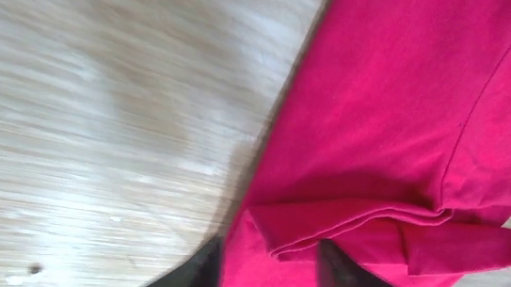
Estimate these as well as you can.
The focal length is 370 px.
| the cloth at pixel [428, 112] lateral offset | 73 mm to the right |
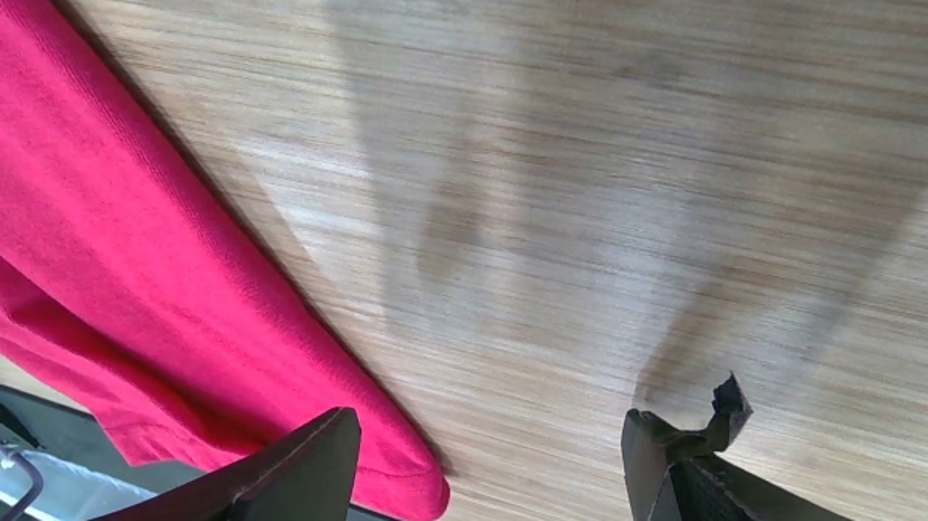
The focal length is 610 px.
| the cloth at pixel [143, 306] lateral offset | 110 mm to the left |
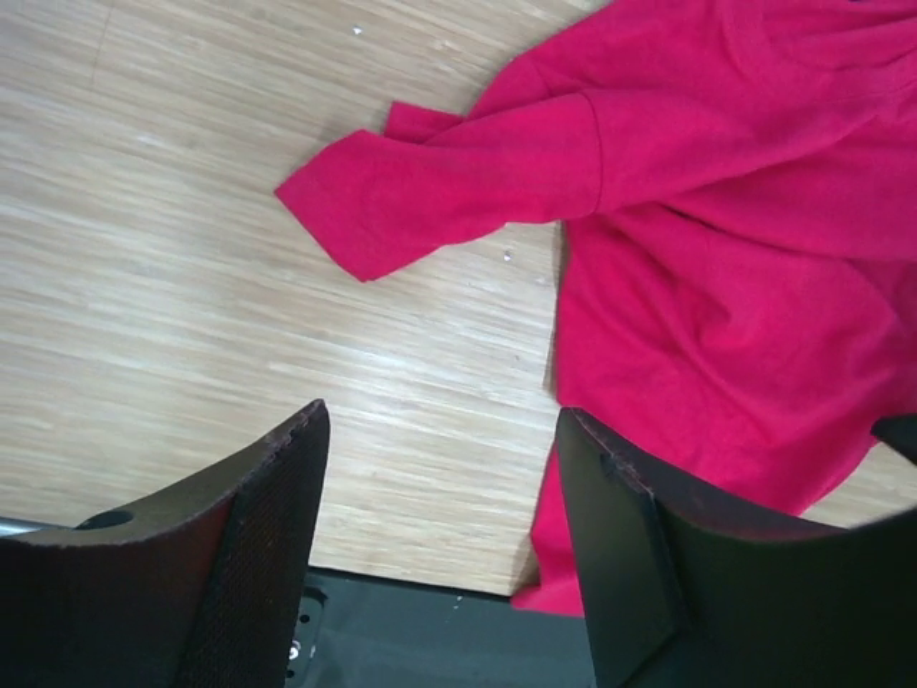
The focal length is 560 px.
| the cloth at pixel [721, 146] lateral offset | 147 mm to the right |
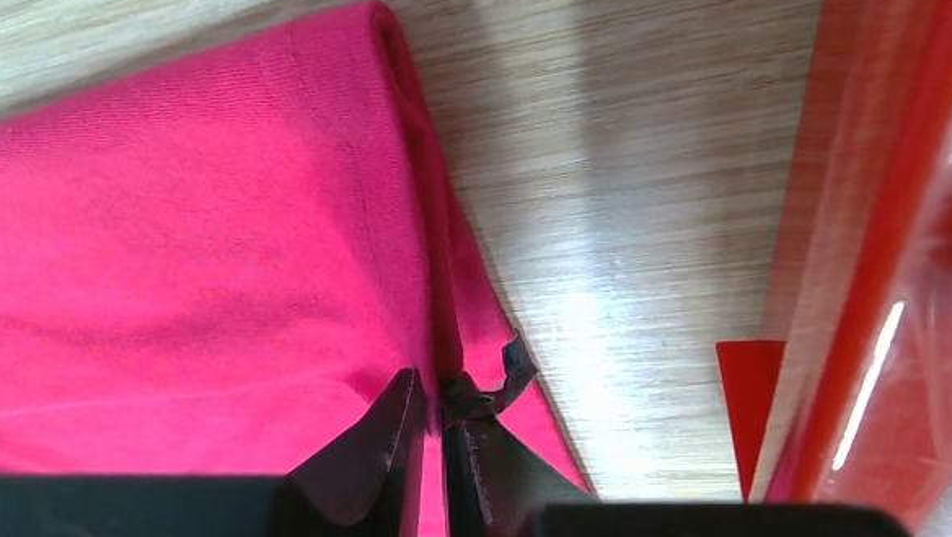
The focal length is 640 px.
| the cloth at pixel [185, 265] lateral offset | 64 mm to the left |
